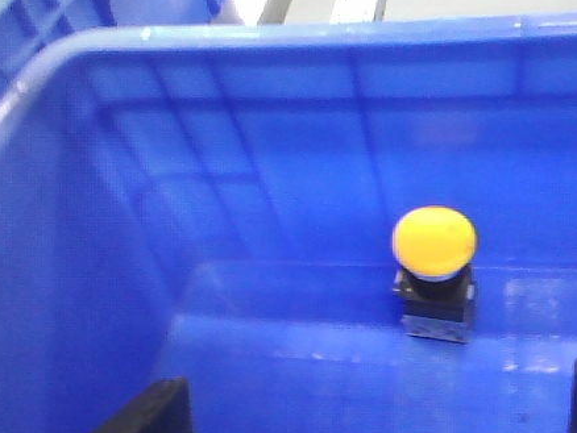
<question>To move the yellow button at pixel <434, 241> toward the frame edge it is already nearest, should the wrist yaw left or right?</question>
<answer>left</answer>
<question>Compared with the spot now at the image centre, does the yellow button at pixel <434, 241> slip out of the picture later or earlier when the camera turns left?</question>
<answer>earlier</answer>
